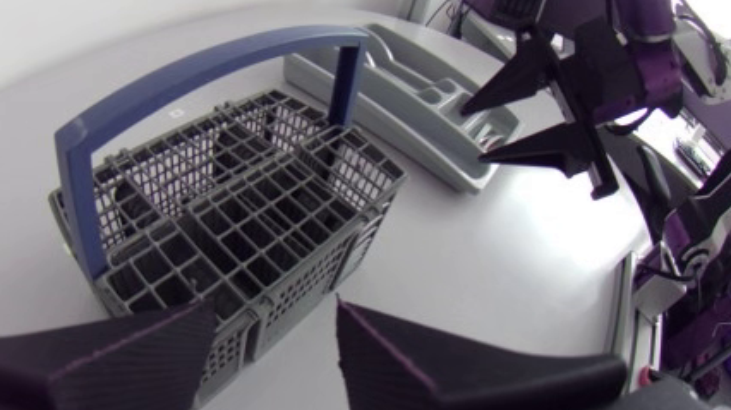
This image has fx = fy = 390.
**Range to the basket located at (227, 201)?**
Maybe 0.224m.

**Range to the point at (495, 213)?**
Maybe 0.501m.

**Range to the point at (536, 144)?**
Maybe 0.272m.

**Range to the point at (280, 256)?**
Maybe 0.221m.

**Range to the point at (28, 235)?**
Maybe 0.271m.

**Range to the point at (541, 295)?**
Maybe 0.425m.

**Next, the distance between the point at (495, 213) and the point at (280, 256).**
Straight line: 0.359m.

**So how far away from us is the point at (210, 210) in this picture?**
0.216m, roughly.

